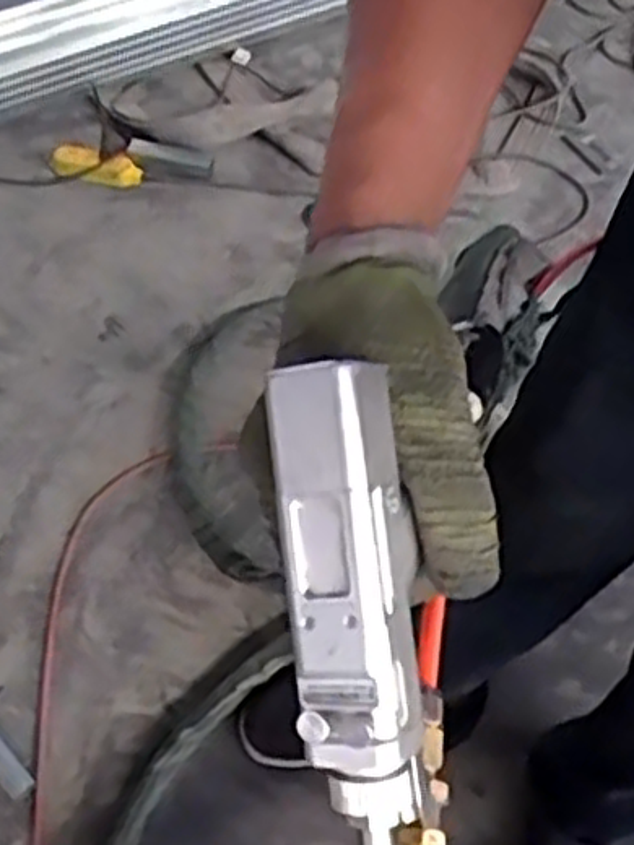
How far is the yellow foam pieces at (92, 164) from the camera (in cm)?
182.3
